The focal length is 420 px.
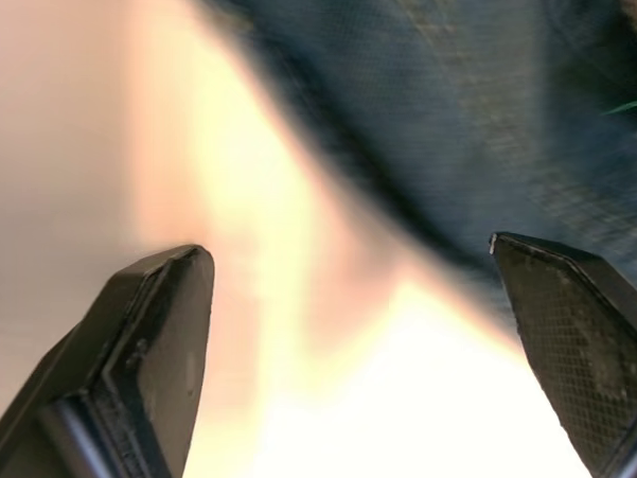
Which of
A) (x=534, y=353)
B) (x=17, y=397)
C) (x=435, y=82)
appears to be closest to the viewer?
(x=17, y=397)

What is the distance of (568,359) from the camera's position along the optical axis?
2.84 inches

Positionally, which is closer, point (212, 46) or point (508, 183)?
point (212, 46)

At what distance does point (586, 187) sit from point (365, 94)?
0.09 m

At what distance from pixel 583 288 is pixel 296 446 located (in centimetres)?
8.4

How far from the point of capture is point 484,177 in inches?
4.73

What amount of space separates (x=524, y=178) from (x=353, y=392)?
82mm

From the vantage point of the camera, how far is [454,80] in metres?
0.11

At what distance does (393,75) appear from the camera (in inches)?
4.12

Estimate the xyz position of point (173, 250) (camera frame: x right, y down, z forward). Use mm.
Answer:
(-31, 2, 87)

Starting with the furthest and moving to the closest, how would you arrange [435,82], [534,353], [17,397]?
[435,82] → [534,353] → [17,397]

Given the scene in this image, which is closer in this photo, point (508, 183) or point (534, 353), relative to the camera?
point (534, 353)

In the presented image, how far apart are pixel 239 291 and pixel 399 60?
71mm

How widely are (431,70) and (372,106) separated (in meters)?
0.02

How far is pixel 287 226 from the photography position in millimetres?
105

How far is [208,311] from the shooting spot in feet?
0.28

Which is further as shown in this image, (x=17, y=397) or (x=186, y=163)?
(x=186, y=163)

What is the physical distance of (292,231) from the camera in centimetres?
10.6

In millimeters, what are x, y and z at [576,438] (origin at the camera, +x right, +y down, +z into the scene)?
(45, 34, 71)

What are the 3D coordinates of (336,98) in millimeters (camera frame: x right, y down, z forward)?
(4, -35, 102)

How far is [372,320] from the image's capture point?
0.12 meters

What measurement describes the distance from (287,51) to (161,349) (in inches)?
2.82

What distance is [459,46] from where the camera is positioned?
0.362 ft
